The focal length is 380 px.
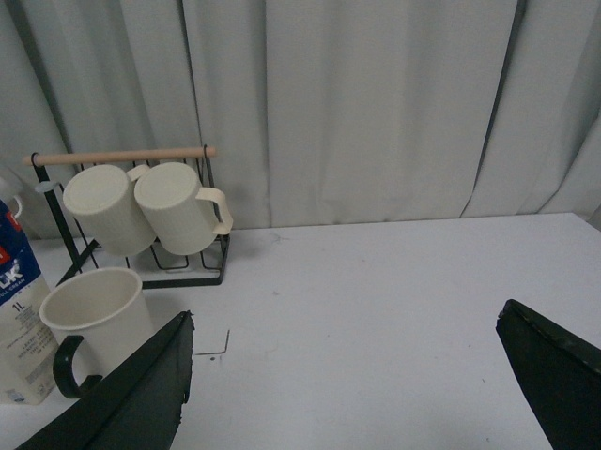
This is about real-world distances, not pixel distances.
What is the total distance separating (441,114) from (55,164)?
1.732 ft

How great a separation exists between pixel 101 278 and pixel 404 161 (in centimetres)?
44.9

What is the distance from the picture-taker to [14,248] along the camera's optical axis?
1.075 feet

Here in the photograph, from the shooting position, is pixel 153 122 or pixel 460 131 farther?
pixel 460 131

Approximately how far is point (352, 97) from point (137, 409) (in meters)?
0.509

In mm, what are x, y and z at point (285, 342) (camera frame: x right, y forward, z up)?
(-17, 432, -131)

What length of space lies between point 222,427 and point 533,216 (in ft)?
2.058

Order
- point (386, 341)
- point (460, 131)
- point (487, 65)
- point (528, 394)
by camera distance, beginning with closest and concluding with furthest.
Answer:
point (528, 394)
point (386, 341)
point (487, 65)
point (460, 131)

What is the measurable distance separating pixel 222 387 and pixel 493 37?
53.1cm

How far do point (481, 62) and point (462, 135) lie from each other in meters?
0.103

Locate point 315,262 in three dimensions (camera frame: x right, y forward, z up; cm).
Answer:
(2.1, 56.7, -4.9)

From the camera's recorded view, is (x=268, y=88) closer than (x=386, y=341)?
No

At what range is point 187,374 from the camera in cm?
9.3

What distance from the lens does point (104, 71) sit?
476mm

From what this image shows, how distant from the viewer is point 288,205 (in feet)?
2.044

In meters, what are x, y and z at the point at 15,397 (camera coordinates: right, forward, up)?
(-0.283, 0.368, -0.166)

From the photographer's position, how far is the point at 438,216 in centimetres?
65.9

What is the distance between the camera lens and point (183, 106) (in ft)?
1.650

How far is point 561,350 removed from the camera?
0.078 m

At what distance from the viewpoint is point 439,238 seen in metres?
0.615

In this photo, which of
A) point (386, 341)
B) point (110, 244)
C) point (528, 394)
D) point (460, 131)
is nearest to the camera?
point (528, 394)

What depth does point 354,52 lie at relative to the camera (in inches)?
19.12

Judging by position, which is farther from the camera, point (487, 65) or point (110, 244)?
point (487, 65)
